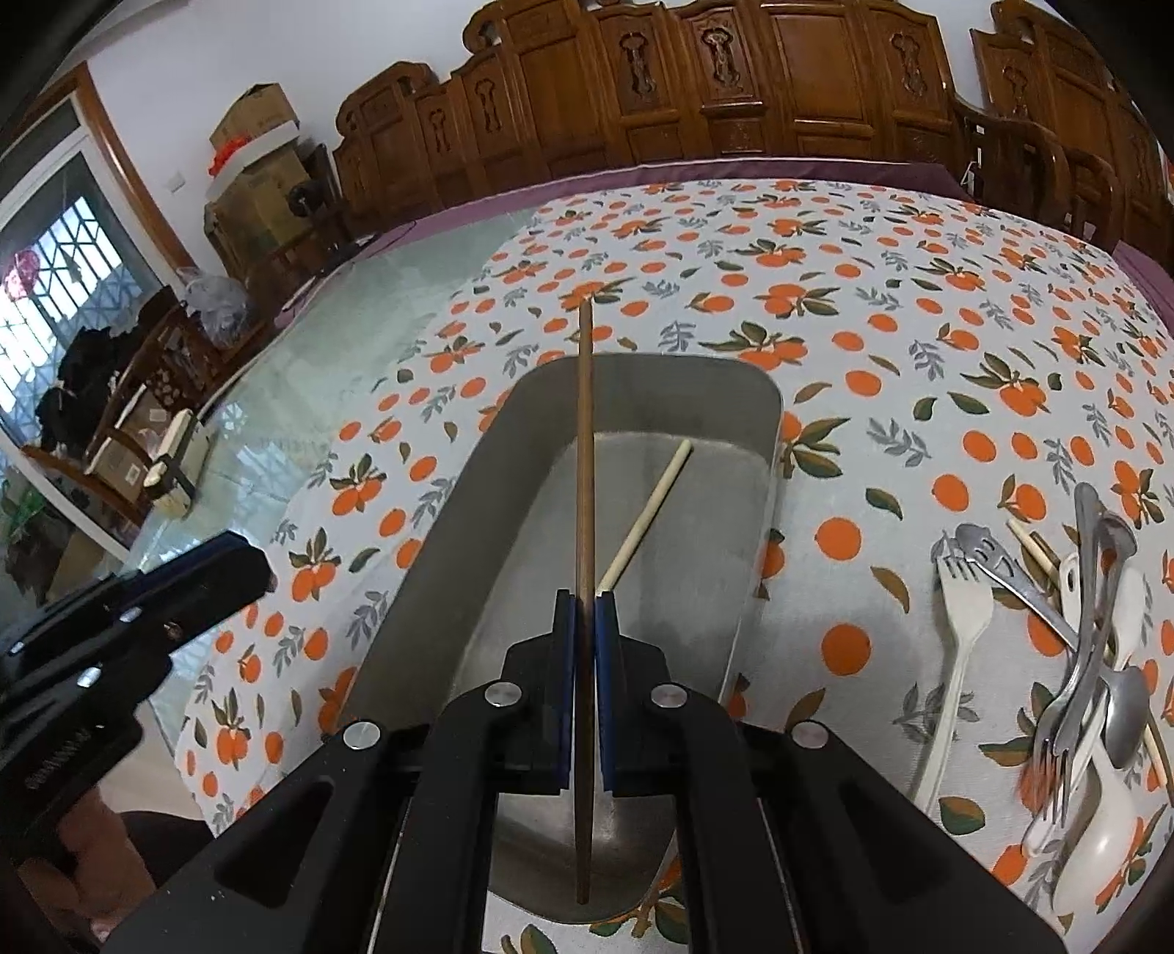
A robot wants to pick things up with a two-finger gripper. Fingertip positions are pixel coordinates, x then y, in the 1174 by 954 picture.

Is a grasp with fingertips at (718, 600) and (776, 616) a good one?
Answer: Yes

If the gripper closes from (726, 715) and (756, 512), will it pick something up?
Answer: No

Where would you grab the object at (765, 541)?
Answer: [[716, 600], [780, 612]]

